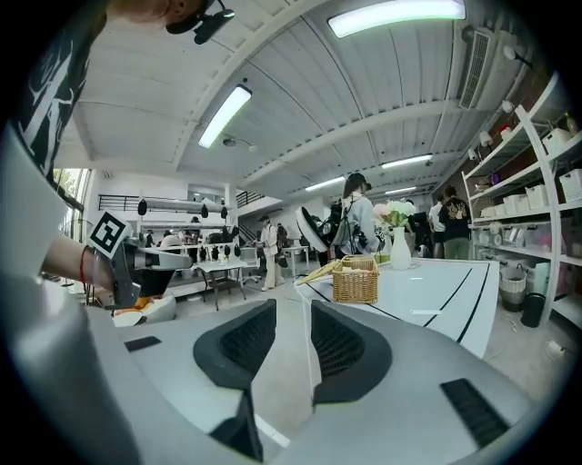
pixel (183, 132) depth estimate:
1.64 m
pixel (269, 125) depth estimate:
1.98 m
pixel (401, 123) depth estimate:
1.75 m
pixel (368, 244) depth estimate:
1.04 m
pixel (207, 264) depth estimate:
2.12 m
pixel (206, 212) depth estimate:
2.52 m
